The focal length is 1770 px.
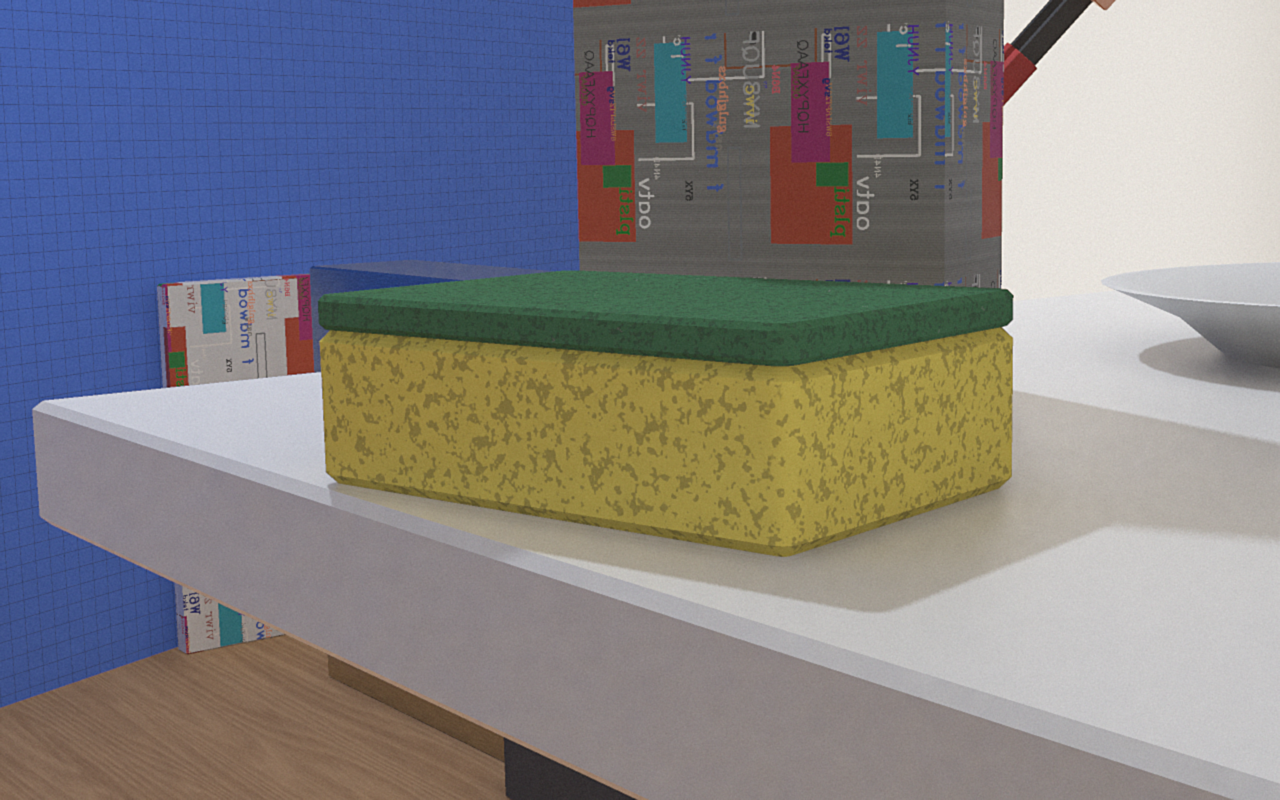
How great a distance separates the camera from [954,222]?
0.377 meters

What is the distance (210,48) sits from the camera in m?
3.491

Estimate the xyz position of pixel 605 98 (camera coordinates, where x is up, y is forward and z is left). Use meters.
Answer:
(0.070, 0.408, 0.008)

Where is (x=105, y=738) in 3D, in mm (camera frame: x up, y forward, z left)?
(-568, 2968, 896)

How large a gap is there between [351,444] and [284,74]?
351.1cm

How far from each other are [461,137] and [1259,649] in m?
4.093

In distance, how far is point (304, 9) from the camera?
3.717 m

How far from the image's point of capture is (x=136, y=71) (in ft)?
10.929

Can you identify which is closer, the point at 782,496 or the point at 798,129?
the point at 782,496

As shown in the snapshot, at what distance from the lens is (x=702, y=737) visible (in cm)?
22.3

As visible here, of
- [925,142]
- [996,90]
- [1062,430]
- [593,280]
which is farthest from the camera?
[996,90]

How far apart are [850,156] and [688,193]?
0.040m

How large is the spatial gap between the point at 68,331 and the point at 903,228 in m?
3.056

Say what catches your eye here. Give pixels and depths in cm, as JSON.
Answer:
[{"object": "sponge", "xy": [674, 400], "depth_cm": 25.4}]

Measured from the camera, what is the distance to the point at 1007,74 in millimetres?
1056

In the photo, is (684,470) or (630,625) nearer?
(630,625)

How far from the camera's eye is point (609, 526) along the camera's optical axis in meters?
0.268

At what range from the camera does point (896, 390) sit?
262 millimetres
